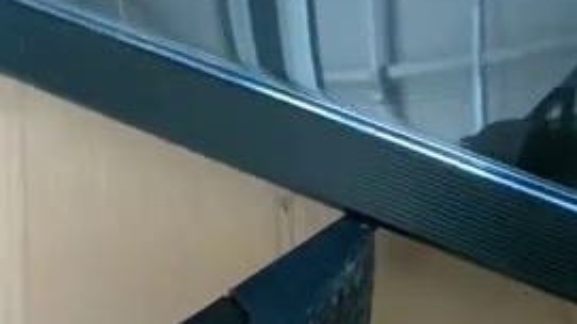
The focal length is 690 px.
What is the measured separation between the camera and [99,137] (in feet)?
0.432

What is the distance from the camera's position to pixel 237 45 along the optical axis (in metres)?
0.116

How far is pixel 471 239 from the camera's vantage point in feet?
0.334

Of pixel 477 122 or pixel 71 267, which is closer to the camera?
pixel 477 122

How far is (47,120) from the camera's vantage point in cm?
13.5

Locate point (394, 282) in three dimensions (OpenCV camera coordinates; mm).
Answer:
(18, 20, 114)

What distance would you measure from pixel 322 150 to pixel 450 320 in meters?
0.035

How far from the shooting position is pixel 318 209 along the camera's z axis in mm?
119

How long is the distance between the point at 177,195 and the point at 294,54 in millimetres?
33

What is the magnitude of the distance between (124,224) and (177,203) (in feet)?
0.034

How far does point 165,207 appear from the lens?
12.7 cm

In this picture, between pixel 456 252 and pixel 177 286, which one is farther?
pixel 177 286

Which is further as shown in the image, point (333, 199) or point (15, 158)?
point (15, 158)

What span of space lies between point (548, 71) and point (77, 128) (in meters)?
0.084

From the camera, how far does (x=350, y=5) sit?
0.111 meters

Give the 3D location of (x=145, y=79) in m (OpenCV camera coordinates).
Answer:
(-0.023, -0.014, 0.118)

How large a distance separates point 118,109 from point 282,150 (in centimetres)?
2.9

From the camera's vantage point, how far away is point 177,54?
0.117 metres

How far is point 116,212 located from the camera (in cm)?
13.0

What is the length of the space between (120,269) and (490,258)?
65 millimetres

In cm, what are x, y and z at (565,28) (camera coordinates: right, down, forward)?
(4.3, -2.1, 10.2)
